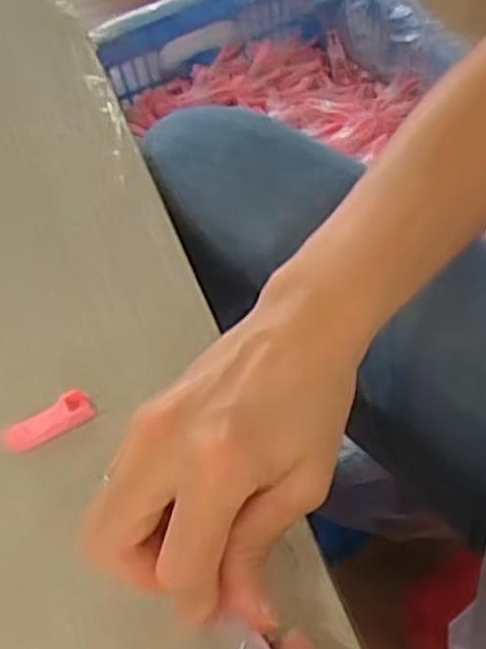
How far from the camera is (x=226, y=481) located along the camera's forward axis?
0.780 feet

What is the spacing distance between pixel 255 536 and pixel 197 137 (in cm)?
23.0

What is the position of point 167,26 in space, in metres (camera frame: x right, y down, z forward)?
(-0.096, -0.395, 1.015)

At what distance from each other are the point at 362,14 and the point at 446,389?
747 millimetres

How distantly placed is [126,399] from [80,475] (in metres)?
0.037

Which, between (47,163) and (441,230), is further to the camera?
(47,163)

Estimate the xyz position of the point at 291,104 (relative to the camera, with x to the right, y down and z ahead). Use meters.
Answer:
(0.066, -0.286, 0.971)

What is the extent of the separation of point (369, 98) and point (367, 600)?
2.160ft

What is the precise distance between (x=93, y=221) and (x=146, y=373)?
94 millimetres

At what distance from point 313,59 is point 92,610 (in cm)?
92.4

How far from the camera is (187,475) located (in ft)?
0.779

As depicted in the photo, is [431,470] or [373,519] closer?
[431,470]

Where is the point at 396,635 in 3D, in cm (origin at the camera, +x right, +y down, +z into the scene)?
(19.2, 38.8, 90.7)

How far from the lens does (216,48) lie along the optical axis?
1065mm

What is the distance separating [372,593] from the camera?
966 millimetres

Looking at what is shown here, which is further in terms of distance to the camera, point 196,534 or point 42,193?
point 42,193

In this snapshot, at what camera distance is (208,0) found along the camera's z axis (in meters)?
1.020

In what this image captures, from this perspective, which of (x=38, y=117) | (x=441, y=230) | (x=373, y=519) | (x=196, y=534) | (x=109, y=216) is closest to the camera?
(x=196, y=534)

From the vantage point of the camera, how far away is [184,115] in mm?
418

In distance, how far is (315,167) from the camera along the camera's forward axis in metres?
0.406

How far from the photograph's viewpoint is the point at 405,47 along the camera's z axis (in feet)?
3.127

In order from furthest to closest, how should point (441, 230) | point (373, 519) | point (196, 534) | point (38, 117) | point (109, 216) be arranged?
point (373, 519), point (38, 117), point (109, 216), point (441, 230), point (196, 534)

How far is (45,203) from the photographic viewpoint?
40.2cm
